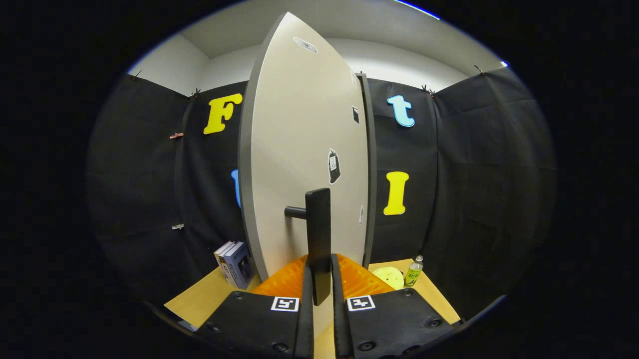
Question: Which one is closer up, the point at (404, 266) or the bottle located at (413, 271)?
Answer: That would be the bottle located at (413, 271).

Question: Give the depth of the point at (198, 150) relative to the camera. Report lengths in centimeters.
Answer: Depth: 76.6 centimeters.

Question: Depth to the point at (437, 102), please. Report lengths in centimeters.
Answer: Its depth is about 83.9 centimeters.

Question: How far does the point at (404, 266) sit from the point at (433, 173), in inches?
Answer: The distance is about 27.3 inches.

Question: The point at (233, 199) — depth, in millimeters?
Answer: Roughly 804 millimeters from the viewpoint.

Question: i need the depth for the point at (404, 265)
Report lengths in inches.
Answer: Its depth is about 28.1 inches.

